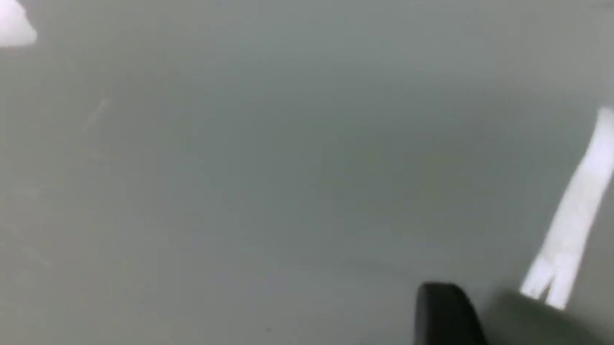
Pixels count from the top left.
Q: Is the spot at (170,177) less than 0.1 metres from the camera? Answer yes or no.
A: no
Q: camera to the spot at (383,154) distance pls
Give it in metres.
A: It's about 0.137 metres away.
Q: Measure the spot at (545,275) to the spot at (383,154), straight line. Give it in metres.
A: Close to 0.040 metres.
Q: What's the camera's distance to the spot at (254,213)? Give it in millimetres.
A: 149 millimetres or so.
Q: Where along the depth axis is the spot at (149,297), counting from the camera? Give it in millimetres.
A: Around 163 millimetres.
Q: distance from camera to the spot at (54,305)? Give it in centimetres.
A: I'd estimate 17.4 centimetres.
